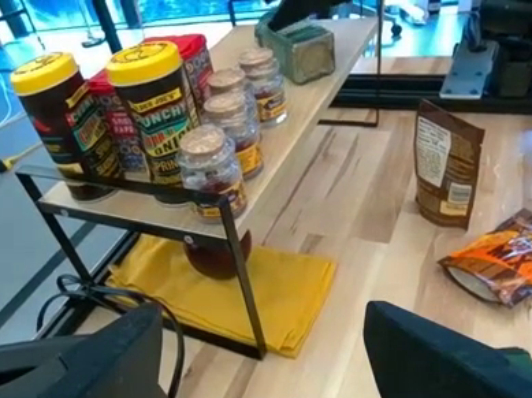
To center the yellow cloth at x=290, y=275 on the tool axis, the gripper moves 0.066 m right and 0.122 m down.
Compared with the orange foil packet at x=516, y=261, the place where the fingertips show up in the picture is lower.
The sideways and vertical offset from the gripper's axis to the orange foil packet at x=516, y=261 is 0.259 m right and 0.088 m down.
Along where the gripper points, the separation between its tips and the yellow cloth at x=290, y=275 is 0.319 m.
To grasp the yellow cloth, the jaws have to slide right.
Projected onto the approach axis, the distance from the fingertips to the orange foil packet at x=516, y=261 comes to 0.270 m.
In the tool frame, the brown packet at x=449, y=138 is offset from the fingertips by 0.203 m right, 0.015 m up and 0.317 m forward.
